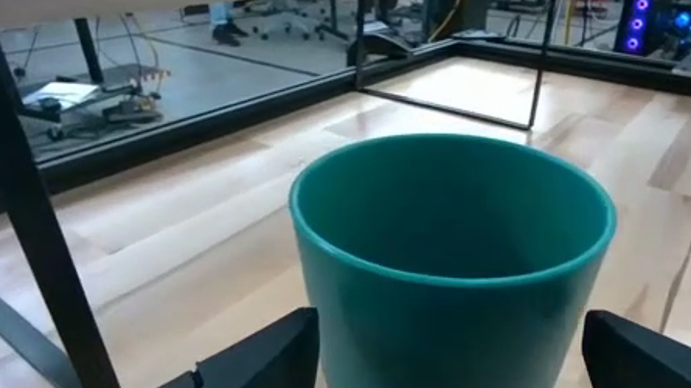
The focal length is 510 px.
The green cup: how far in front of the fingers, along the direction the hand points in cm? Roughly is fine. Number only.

5

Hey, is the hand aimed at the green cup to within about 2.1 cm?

Yes

